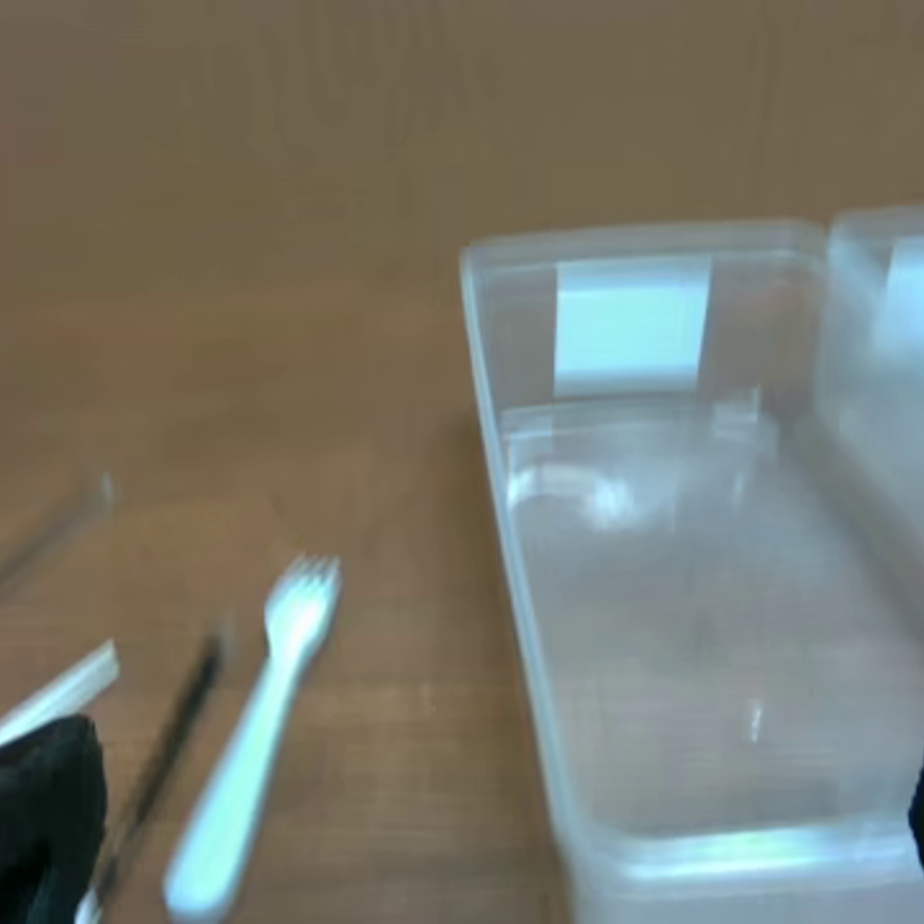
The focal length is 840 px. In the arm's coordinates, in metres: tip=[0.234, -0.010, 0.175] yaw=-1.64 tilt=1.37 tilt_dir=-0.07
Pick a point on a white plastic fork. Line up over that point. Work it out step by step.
White plastic fork: at (211, 855)
Where the gripper would land: below the picture
Offset right in the picture ≈ -0.096 m
Offset up in the picture ≈ 0.080 m
Picture right, in the arm's axes = (cos(yaw), sin(yaw)) = (cos(-1.64), sin(-1.64)) = (-0.069, -0.998)
Picture up, in the arm's axes = (-sin(yaw), cos(yaw)) = (0.998, -0.069)
Move = offset right × picture right + offset up × picture up = -0.096 × (-0.069, -0.998) + 0.080 × (0.998, -0.069) = (0.086, 0.090) m
New position = tip + move = (0.234, -0.010) + (0.086, 0.090) = (0.320, 0.080) m
Length of the move = √(0.086² + 0.090²) = 0.124 m
Lined up before the move (within 0.02 m)? 0.124 ≥ 0.02, so no
